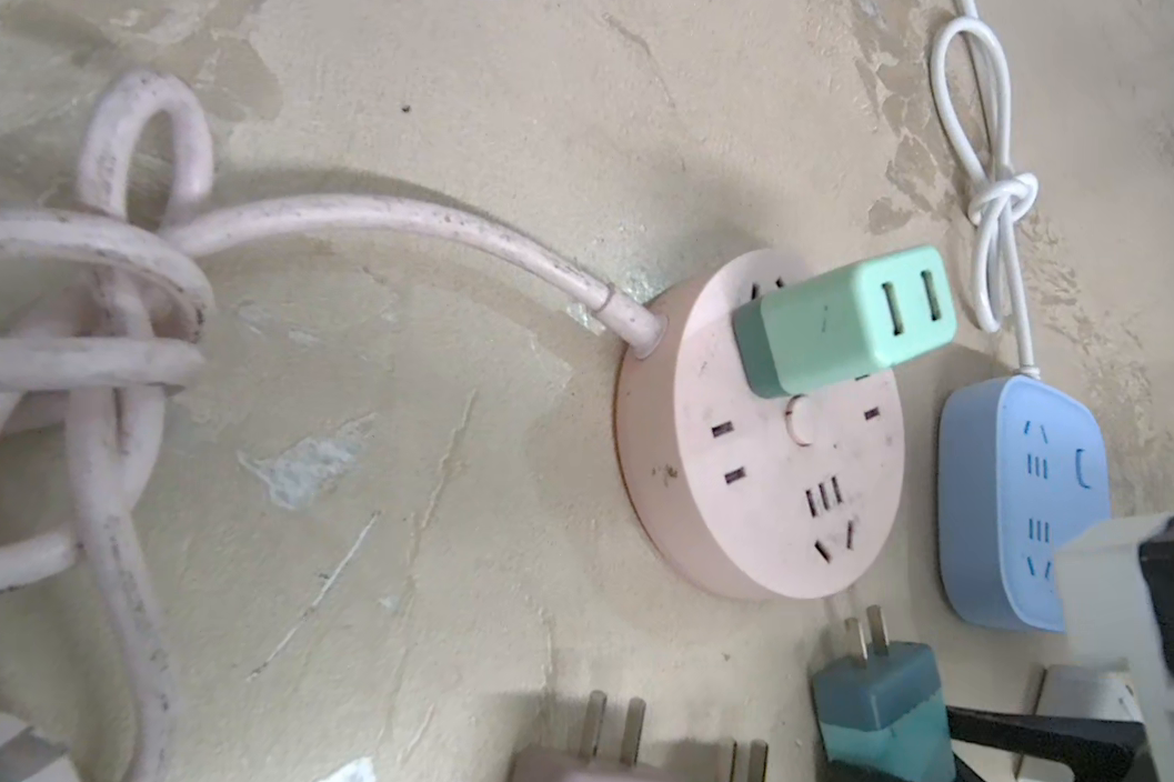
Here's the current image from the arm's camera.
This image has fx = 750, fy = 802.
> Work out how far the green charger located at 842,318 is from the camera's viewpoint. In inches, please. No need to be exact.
7 inches
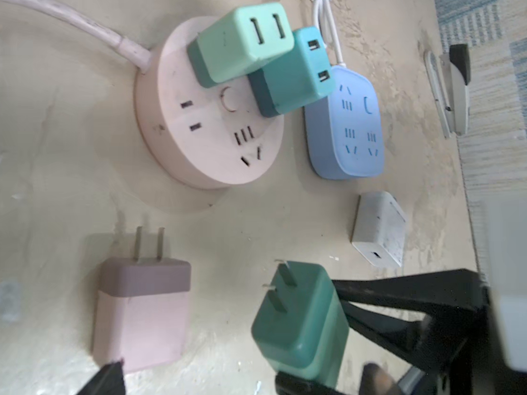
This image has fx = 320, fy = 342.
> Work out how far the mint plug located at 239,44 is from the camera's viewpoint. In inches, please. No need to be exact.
6 inches
